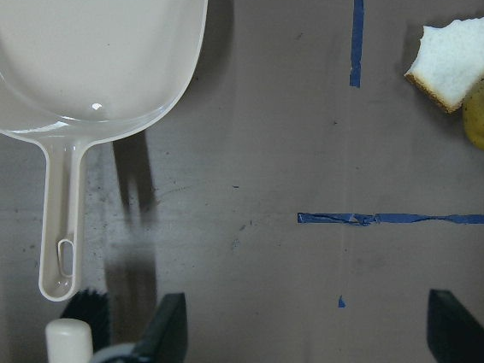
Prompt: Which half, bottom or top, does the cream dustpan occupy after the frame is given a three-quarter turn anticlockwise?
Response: top

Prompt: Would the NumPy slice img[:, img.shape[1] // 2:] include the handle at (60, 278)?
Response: no

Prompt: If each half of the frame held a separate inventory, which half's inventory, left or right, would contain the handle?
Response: left

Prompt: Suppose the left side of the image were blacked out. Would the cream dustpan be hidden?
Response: yes

